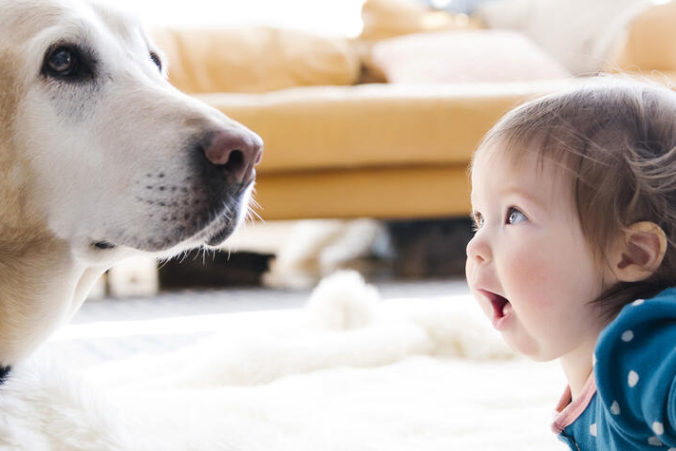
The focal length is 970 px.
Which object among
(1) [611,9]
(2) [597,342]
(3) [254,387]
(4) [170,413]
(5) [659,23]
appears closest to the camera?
(2) [597,342]

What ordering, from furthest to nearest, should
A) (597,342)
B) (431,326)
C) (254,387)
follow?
1. (431,326)
2. (254,387)
3. (597,342)

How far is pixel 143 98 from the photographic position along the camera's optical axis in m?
1.10

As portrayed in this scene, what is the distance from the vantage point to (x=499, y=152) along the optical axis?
93cm

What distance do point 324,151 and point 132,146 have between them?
2.36 m

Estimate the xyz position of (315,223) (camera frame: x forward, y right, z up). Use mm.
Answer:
(4158, -95, 5)

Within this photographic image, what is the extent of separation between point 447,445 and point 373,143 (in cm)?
230

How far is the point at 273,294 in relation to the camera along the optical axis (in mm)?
3342

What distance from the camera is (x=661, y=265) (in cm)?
88

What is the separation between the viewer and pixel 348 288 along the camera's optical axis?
2.00m

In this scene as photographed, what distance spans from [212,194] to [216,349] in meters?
0.67

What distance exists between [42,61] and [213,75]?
329 cm

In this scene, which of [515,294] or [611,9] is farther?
[611,9]

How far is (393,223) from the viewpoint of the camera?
4010 millimetres

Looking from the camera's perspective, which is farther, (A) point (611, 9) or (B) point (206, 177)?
(A) point (611, 9)

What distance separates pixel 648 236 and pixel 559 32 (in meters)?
3.51

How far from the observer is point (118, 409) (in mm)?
941

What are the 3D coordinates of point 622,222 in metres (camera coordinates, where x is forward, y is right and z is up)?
(0.86, 0.25, 0.00)

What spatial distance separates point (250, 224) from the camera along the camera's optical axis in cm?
385

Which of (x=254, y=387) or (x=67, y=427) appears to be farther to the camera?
(x=254, y=387)

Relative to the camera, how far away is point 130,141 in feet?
3.46

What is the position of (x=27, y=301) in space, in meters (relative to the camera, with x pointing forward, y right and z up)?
(1.05, -0.33, -0.08)

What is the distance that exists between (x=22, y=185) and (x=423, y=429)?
1.99 ft
